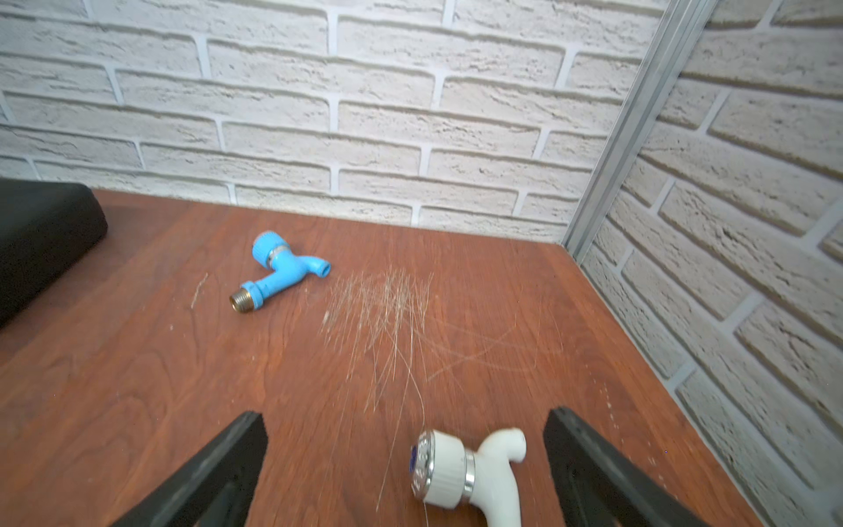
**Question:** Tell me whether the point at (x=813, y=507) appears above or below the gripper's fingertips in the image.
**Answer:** below

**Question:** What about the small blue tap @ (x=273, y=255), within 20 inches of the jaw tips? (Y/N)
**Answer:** Y

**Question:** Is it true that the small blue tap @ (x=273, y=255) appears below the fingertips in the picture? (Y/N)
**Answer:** N

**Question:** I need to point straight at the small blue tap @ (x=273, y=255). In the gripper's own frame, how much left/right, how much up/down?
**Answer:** 6.0 inches to the left, then 2.1 inches down

